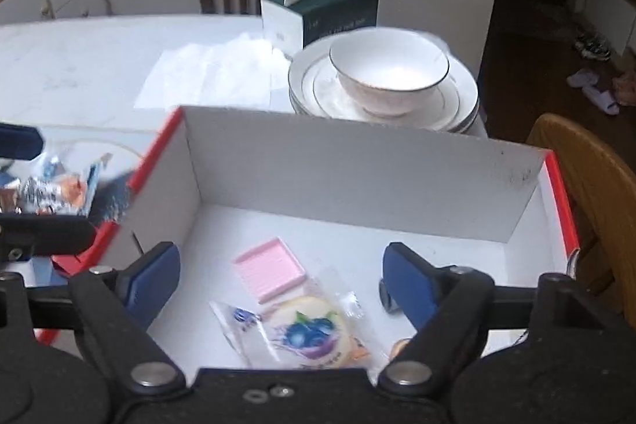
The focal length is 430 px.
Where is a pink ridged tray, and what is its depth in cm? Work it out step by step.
Location: (270, 269)
Opposite edges: (244, 284), (295, 255)
Apparent span = sqrt((295 - 244)^2 + (284 - 255)^2) = 59 px
Physical span: about 4.7 cm
Distance = focal length * physical span / apparent span = 430 * 4.7 / 59 = 34.3 cm
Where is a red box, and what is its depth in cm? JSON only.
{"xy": [556, 181], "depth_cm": 24.6}
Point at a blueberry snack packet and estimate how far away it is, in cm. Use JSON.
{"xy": [307, 336], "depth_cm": 24.3}
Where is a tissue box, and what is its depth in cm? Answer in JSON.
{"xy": [321, 10], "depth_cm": 52.3}
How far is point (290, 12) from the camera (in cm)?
51.8
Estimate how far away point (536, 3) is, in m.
2.51
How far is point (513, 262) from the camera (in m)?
0.30
